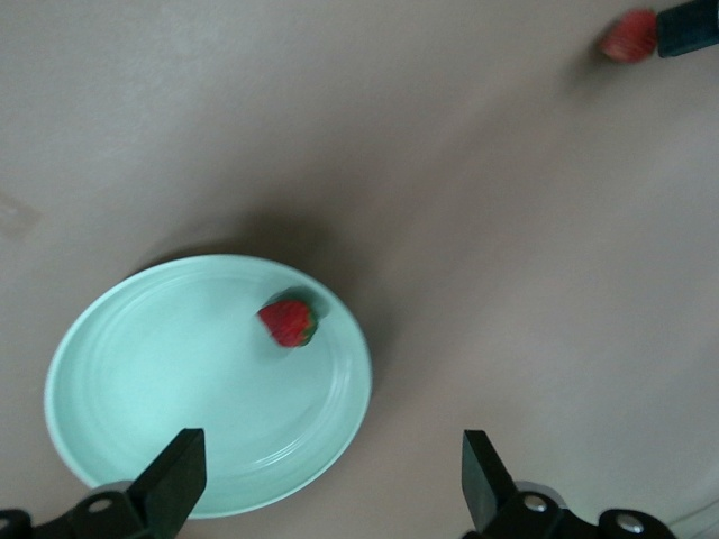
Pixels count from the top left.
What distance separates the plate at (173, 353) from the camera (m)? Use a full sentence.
The plate at (173, 353) sits 0.28 m from the camera.

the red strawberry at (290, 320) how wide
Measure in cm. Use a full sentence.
The red strawberry at (290, 320) is roughly 3 cm across.

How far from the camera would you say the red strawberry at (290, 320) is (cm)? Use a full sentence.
The z-distance from the camera to the red strawberry at (290, 320) is 27 cm.

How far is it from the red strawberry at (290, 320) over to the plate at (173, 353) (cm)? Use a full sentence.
A string stretched from the red strawberry at (290, 320) to the plate at (173, 353) would measure 8 cm.

